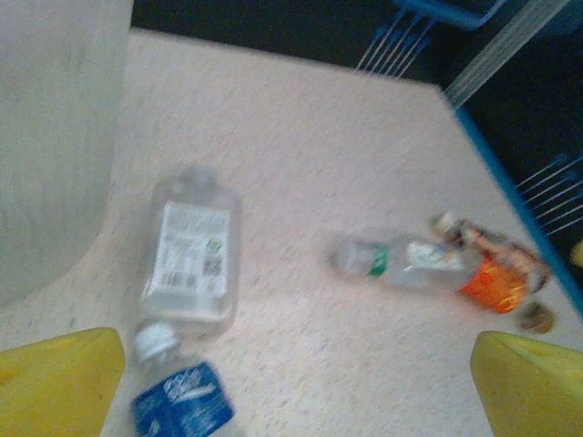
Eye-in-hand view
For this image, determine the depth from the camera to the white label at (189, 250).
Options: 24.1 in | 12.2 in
12.2 in
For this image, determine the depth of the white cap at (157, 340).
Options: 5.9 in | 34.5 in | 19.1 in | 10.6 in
10.6 in
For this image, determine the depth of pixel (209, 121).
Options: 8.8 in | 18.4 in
18.4 in
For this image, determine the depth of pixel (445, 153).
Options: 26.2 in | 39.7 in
26.2 in
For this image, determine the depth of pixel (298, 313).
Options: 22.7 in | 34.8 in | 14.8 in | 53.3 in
14.8 in
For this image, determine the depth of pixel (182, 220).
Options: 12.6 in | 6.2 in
12.6 in
